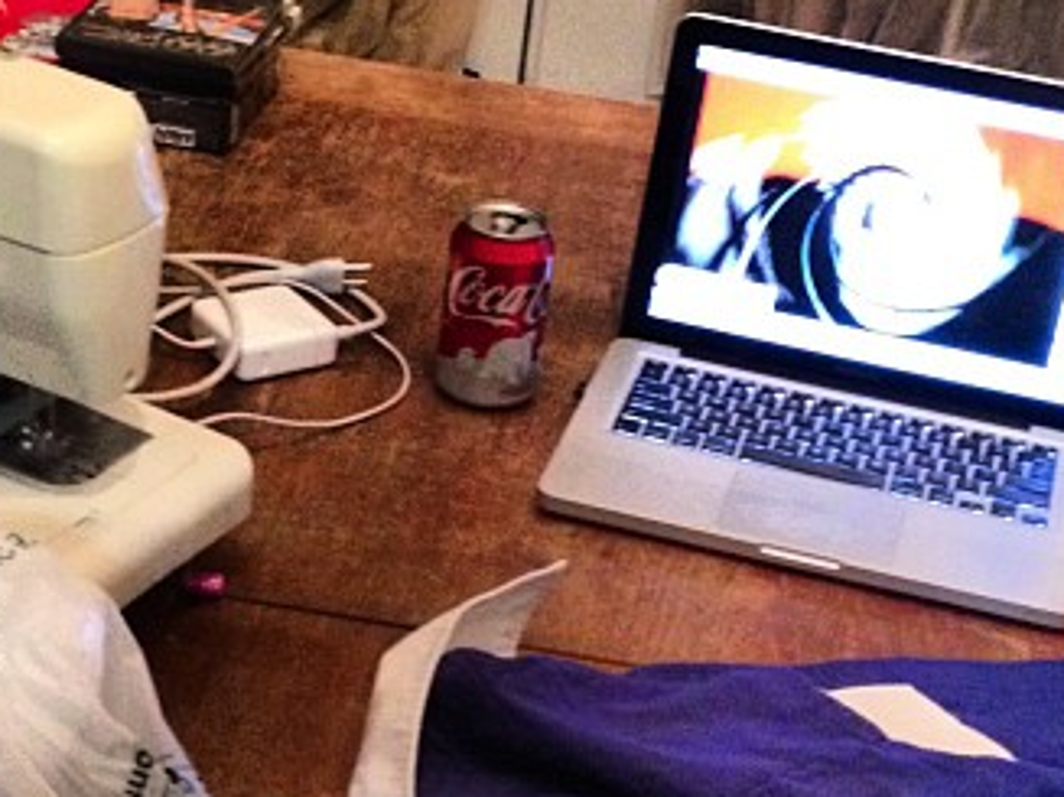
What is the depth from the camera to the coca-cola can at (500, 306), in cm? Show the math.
Edges: (511, 201), (481, 412)
Actual span across the view ≈ 14.9 cm
Span in the image = √((511 - 481)² + (412 - 201)²) = 213 px
Focal length ≈ 2110 px
Depth = focal length · actual span / span in the image = 2110 · 14.9 / 213 = 147.6 cm
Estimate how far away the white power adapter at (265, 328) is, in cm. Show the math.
Edges: (197, 336), (321, 311)
Actual span across the view ≈ 9.3 cm
Span in the image = √((321 - 197)² + (336 - 311)²) = 126 px
Depth = focal length · actual span / span in the image = 2110 · 9.3 / 126 = 155.7 cm
